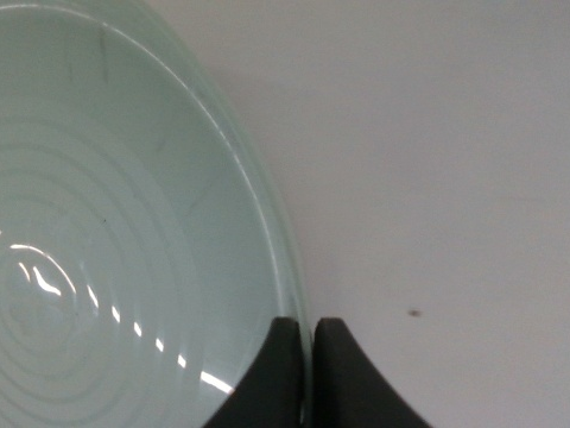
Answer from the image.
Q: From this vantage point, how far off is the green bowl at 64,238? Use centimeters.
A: 13.3 centimeters.
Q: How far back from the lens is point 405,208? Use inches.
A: 7.9 inches.
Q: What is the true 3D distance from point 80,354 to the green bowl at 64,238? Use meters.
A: 0.030 meters.
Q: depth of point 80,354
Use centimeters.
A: 13.5 centimeters.
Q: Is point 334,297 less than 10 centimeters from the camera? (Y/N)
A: N.
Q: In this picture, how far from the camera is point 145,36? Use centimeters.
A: 22.2 centimeters.
